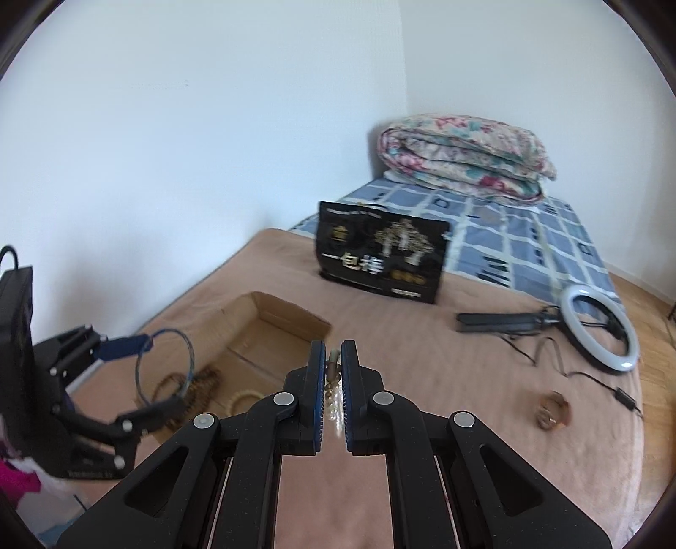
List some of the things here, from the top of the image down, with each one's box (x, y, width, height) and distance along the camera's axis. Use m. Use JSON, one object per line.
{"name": "floral folded quilt", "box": [378, 115, 178, 90], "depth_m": 0.779}
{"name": "black packaging bag", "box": [316, 202, 134, 101], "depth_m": 0.441}
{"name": "cardboard box", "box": [141, 292, 190, 125], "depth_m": 0.390}
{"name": "beige bangle", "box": [225, 389, 40, 28], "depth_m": 0.313}

